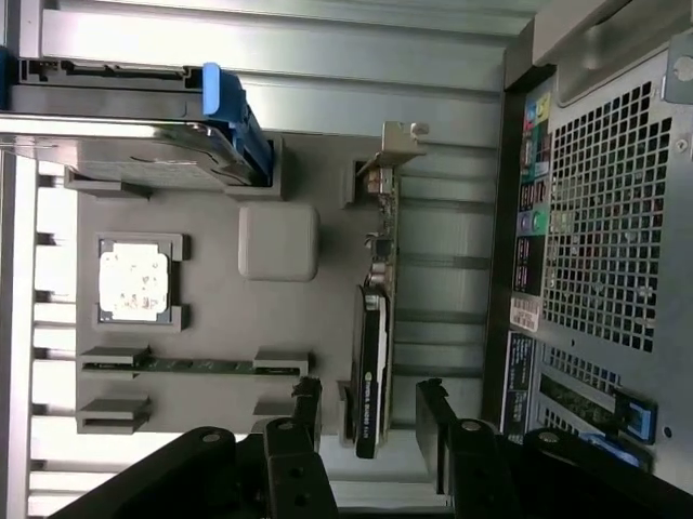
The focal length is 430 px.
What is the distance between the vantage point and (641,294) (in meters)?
0.172

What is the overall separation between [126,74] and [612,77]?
20.7cm

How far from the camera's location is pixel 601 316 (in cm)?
19.9

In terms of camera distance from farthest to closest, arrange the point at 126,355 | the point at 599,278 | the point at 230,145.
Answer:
1. the point at 126,355
2. the point at 599,278
3. the point at 230,145

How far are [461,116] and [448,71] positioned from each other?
0.032 m

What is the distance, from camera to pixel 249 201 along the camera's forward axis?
0.285m

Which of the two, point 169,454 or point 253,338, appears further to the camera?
point 253,338

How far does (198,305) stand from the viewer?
292 mm

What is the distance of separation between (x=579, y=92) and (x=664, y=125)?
2.73 inches

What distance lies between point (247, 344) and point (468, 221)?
17.8cm

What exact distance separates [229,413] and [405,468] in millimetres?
134

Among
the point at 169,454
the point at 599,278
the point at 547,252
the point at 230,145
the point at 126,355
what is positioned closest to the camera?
the point at 169,454

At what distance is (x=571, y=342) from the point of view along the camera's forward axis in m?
0.219

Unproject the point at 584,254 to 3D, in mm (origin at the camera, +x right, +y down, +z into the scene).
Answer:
(122, -5, 216)

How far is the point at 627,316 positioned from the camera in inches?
7.02

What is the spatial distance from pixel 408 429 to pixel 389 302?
5.30 inches

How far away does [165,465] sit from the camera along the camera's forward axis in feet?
0.278

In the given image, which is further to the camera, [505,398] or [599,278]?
[505,398]

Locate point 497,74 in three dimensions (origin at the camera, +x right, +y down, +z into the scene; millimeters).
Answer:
(107, -135, 299)

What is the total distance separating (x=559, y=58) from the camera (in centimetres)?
23.5

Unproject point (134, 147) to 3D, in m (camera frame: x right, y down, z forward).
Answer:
(-0.080, -0.044, 0.160)

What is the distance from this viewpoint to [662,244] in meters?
0.161

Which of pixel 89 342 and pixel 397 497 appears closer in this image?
pixel 89 342
